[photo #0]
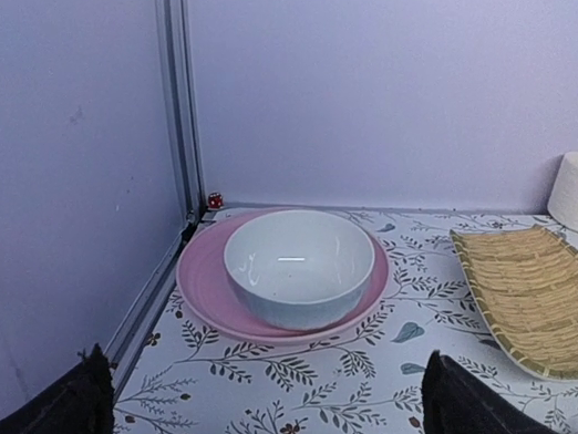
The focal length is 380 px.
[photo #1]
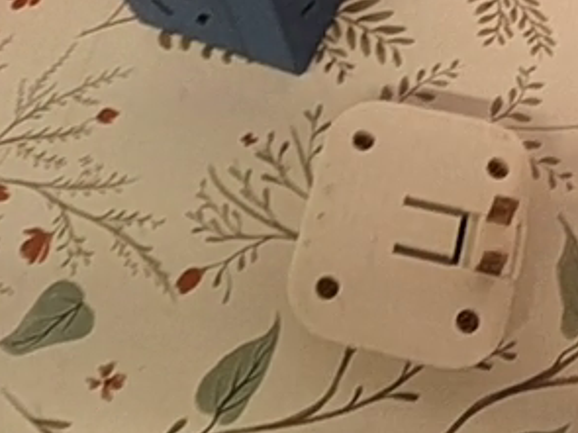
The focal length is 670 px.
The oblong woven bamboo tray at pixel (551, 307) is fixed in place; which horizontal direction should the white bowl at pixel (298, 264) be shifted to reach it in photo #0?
right

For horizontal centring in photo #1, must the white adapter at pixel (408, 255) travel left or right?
left

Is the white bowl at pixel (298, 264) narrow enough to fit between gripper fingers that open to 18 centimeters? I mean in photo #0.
yes

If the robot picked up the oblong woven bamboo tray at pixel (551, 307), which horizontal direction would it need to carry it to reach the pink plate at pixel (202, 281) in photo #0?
left

